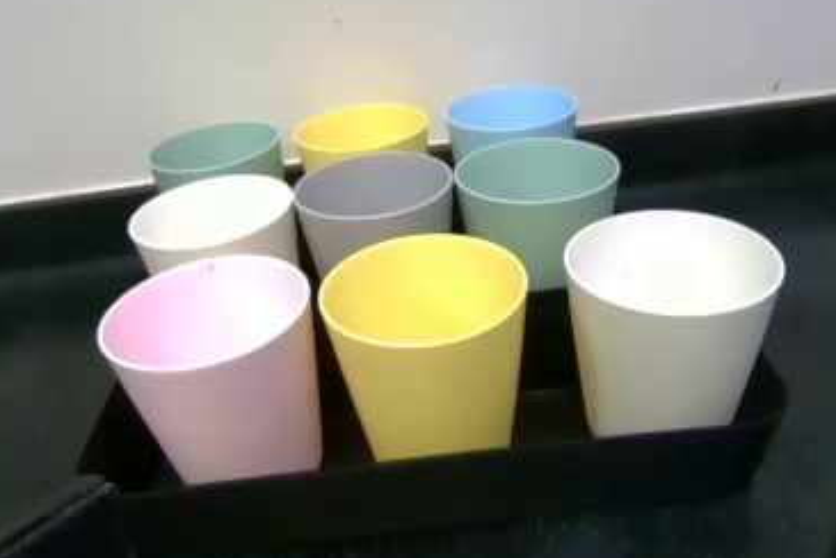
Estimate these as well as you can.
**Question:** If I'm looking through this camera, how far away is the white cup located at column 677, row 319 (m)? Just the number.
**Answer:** 0.236

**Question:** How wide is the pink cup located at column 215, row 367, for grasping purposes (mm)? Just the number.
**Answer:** 65

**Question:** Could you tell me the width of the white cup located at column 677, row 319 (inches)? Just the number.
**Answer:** 2.5

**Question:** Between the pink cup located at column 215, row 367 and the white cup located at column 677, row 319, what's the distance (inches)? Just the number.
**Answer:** 5.8

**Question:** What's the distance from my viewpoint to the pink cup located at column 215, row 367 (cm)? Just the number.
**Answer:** 23.6

